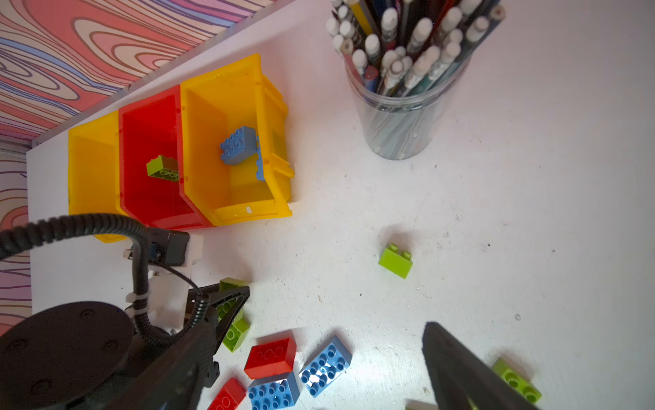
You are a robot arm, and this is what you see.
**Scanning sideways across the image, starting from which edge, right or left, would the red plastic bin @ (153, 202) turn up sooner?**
left

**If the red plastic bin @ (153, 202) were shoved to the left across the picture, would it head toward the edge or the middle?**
the edge

